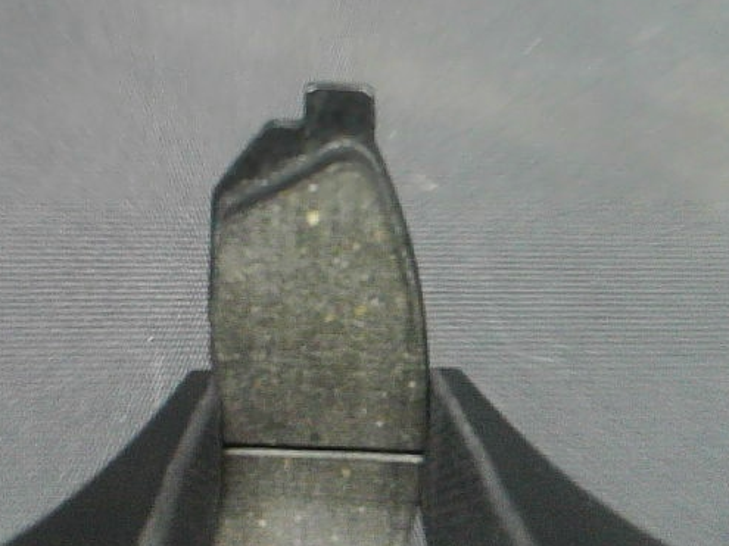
Q: Where along the depth axis is the point at (36, 389), counting from the camera?
A: 25.4 cm
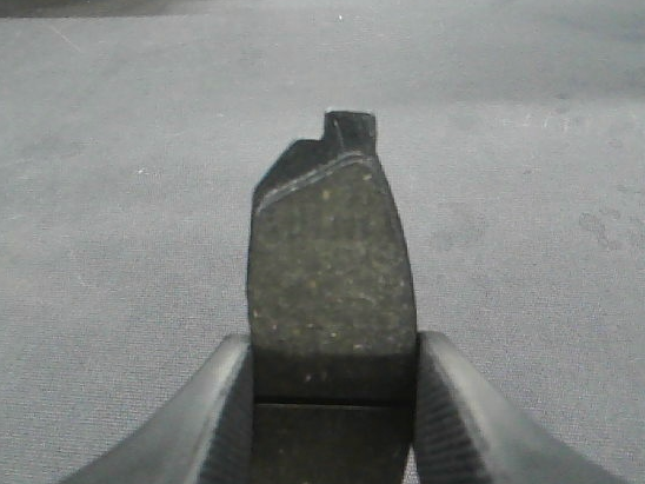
Q: Where along the depth axis is the point at (520, 466), counting from the camera?
A: 7.2 cm
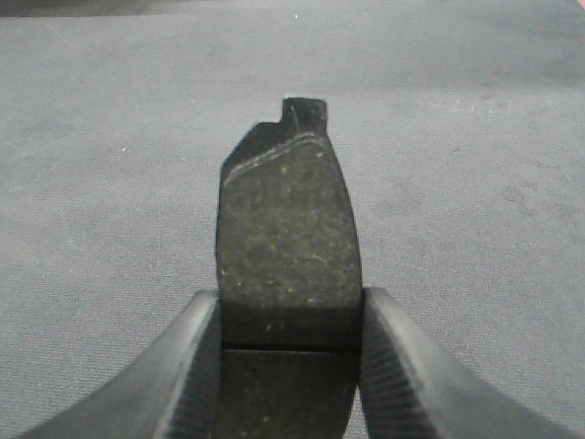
Q: Where along the depth axis is the point at (464, 176), counting from the camera?
A: 49.6 cm
